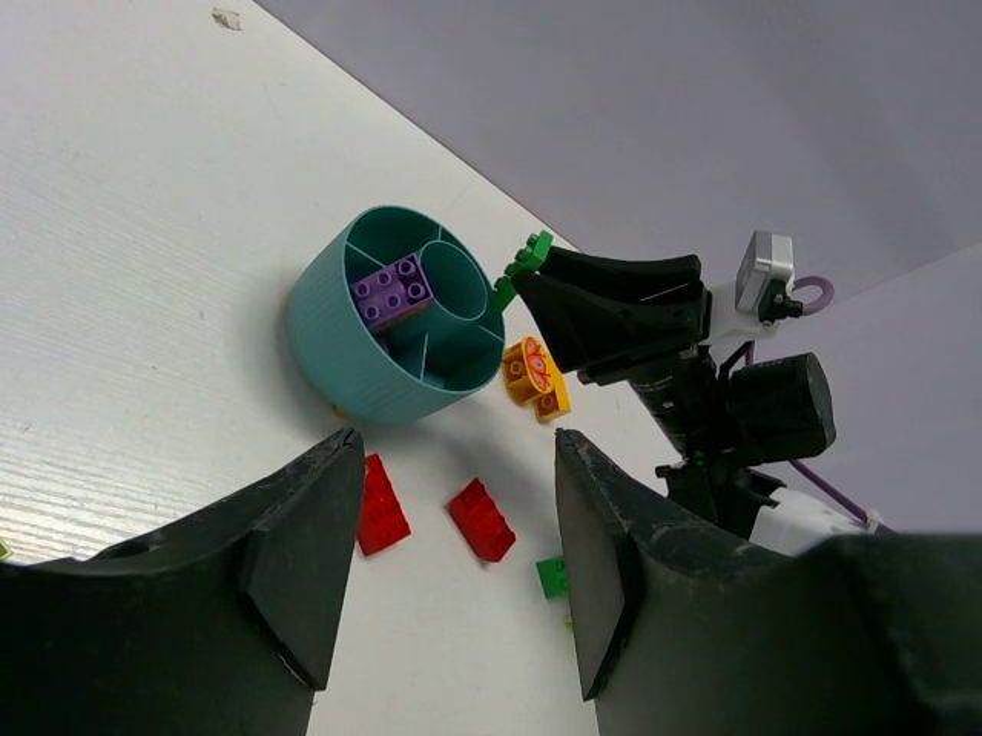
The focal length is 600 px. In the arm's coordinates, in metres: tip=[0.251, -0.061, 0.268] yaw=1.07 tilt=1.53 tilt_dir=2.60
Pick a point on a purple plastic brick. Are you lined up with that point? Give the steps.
Purple plastic brick: at (390, 295)
Going straight down, the gripper lands at: (105, 620)
Offset right in the image ≈ 0.065 m
Offset up in the image ≈ 0.185 m
Image right, in the arm's axes = (cos(yaw), sin(yaw)) = (cos(1.07), sin(1.07)) = (0.480, 0.877)
Image up, in the arm's axes = (-sin(yaw), cos(yaw)) = (-0.877, 0.480)
Move = offset right × image right + offset up × image up = 0.065 × (0.480, 0.877) + 0.185 × (-0.877, 0.480) = (-0.131, 0.146) m
Target = tip + move = (0.251, -0.061) + (-0.131, 0.146) = (0.120, 0.085) m
Distance to move = √((-0.131)² + 0.146²) = 0.196 m
Lined up (within 0.02 m)? 0.196 ≥ 0.02, so no
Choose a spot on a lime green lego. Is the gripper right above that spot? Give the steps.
Lime green lego: at (550, 568)
Going straight down, the gripper lands at: (105, 620)
Offset right in the image ≈ 0.327 m
Offset up in the image ≈ 0.098 m
Image right, in the arm's axes = (cos(yaw), sin(yaw)) = (cos(1.07), sin(1.07)) = (0.480, 0.877)
Image up, in the arm's axes = (-sin(yaw), cos(yaw)) = (-0.877, 0.480)
Move = offset right × image right + offset up × image up = 0.327 × (0.480, 0.877) + 0.098 × (-0.877, 0.480) = (0.071, 0.334) m
Target = tip + move = (0.251, -0.061) + (0.071, 0.334) = (0.322, 0.273) m
Distance to move = √(0.071² + 0.334²) = 0.341 m
Lined up (within 0.02 m)? 0.341 ≥ 0.02, so no
